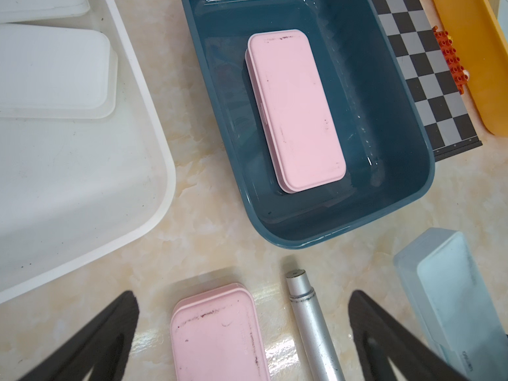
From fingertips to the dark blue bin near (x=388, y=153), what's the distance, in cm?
The fingertips are 30.9 cm from the dark blue bin near (x=388, y=153).
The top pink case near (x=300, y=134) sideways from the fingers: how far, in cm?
6.9 cm right, more or less.
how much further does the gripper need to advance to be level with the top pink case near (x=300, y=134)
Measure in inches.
Something like 7.9 in.
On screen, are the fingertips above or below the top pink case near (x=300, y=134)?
The fingertips appear below the top pink case near (x=300, y=134) in the image.
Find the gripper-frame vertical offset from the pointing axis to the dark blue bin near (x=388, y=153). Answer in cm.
The up/down offset of the dark blue bin near (x=388, y=153) from the tool axis, in the tool frame, is 2.2 cm down.
